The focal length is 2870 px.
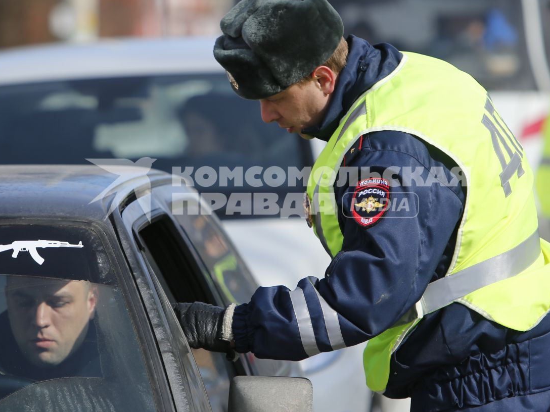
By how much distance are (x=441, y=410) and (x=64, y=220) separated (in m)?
1.05

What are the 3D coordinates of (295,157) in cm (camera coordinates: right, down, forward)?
(8, -19, 1100)

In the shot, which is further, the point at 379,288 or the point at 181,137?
the point at 181,137

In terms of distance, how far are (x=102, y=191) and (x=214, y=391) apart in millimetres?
572

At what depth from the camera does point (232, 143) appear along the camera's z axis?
11085 mm

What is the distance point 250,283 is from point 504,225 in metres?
1.61

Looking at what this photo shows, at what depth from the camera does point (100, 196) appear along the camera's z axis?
5750 mm

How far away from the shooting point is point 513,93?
1751cm

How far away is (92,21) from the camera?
2595cm

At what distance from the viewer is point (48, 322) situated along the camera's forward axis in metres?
5.35

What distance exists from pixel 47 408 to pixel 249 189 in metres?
5.50

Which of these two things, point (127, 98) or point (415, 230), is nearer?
point (415, 230)

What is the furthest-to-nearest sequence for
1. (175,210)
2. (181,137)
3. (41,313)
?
(181,137) > (175,210) > (41,313)

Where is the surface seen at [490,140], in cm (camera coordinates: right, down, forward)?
(45, -14, 598)

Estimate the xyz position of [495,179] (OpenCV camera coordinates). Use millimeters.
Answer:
(455, -55, 5925)

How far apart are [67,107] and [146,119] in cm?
31

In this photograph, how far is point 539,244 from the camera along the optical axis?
6.41 meters

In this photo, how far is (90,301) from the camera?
5345 mm

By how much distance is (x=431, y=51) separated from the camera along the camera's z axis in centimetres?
1904

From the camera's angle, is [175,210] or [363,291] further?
[175,210]

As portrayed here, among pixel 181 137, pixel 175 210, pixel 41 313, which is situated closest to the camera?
pixel 41 313

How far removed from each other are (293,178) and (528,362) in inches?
186

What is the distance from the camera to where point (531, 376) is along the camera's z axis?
6154mm
